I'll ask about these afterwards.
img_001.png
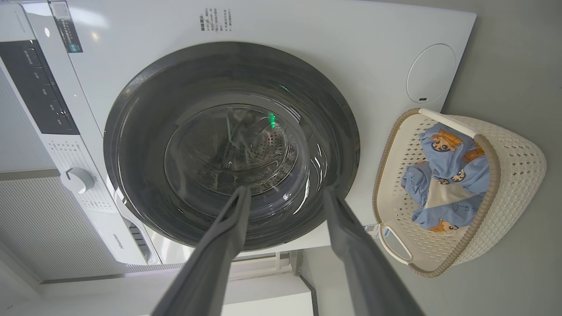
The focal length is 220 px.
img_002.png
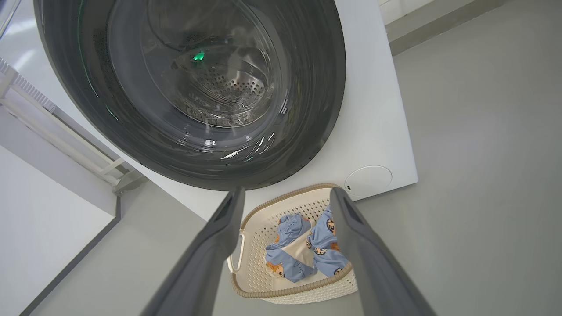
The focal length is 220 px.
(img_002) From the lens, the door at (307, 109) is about 0.36m away.
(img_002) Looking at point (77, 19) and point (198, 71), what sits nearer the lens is point (77, 19).
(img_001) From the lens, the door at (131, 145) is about 0.36m away.
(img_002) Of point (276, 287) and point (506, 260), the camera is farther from point (276, 287).
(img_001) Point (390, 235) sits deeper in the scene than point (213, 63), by 0.21m.
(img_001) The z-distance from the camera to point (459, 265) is 0.45m.
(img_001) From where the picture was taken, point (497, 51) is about 0.36m away.
